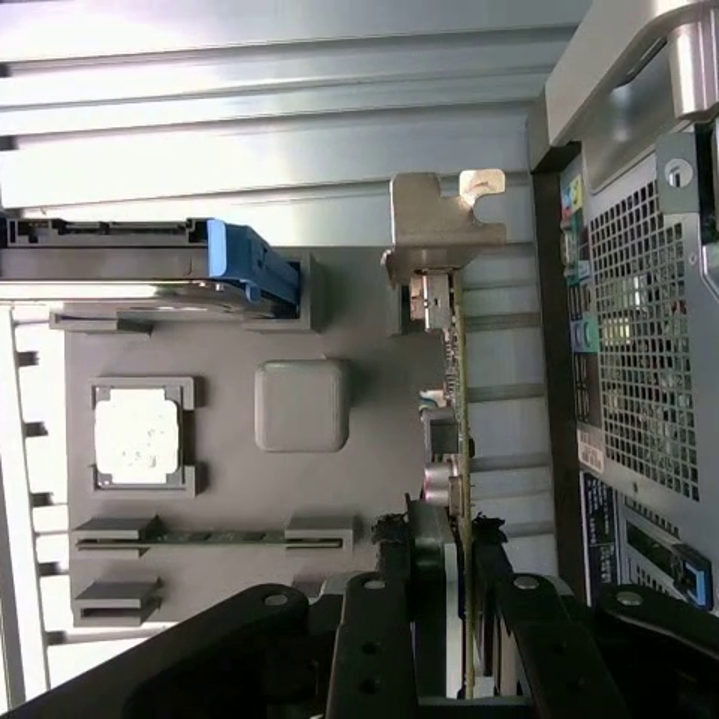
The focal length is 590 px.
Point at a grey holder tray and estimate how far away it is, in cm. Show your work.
Pixel: (231, 510)
Opposite edges: (69, 479), (419, 390)
Size in pixels = sqrt((419 - 69)^2 + (479 - 390)^2) = 361 px
Physical size ≈ 19.9 cm
Distance from the camera = focal length * physical size / size in pixels = 590 * 19.9 / 361 = 32.5 cm
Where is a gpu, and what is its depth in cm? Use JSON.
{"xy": [447, 435], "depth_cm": 15.6}
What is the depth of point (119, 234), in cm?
17.5
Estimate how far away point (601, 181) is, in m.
0.260
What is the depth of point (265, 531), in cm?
32.7
